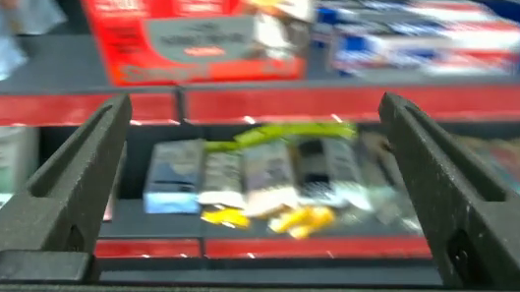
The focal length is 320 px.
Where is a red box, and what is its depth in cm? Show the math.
Pixel: (196, 23)
Edges: (91, 27), (313, 20)
Span in pixels = sqrt((313 - 91)^2 + (27 - 20)^2) = 222 px
Actual span ≈ 23.4 cm
Distance = focal length * actual span / span in pixels = 320 * 23.4 / 222 = 33.7 cm
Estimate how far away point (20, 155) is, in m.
0.748
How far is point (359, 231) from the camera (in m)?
0.654
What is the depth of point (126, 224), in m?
0.707
